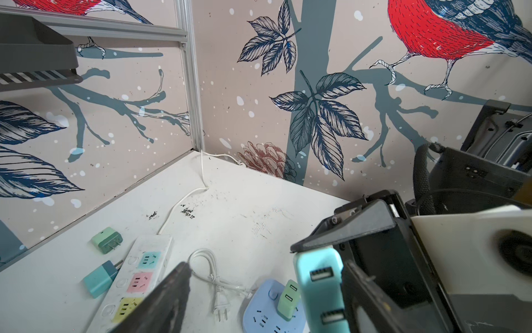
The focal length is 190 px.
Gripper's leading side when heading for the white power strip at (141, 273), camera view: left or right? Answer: Left.
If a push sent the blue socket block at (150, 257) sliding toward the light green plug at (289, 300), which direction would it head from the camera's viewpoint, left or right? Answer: Right.
